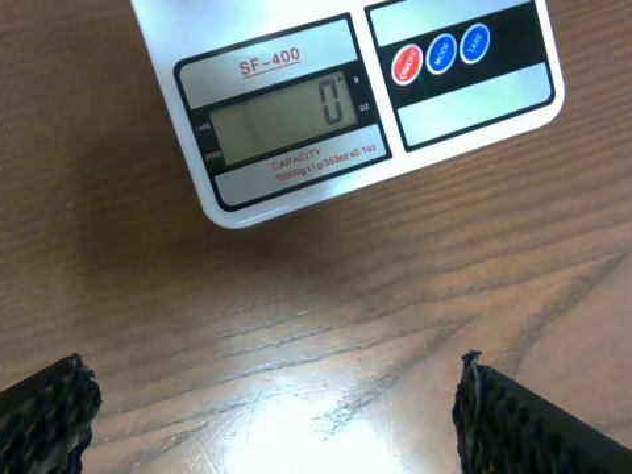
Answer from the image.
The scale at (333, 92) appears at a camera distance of 16 centimeters.
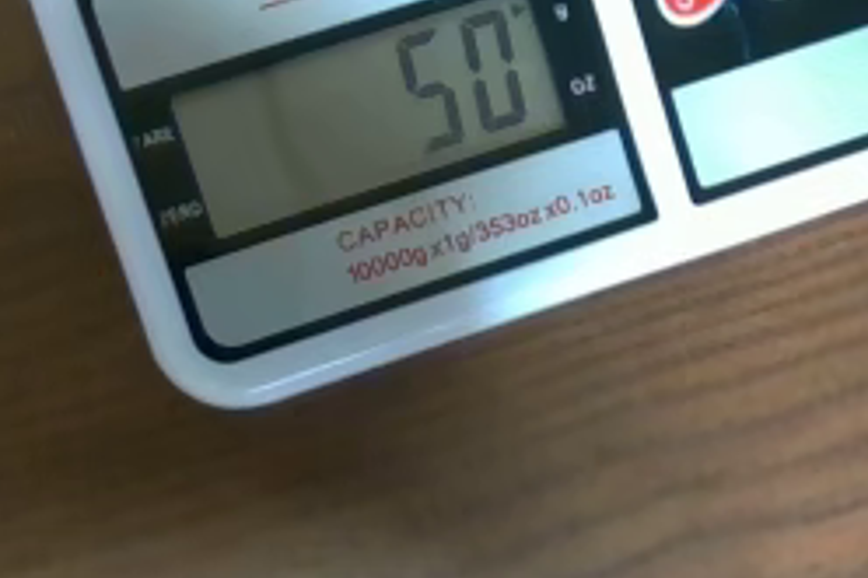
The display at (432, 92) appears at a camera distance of 15 centimeters.
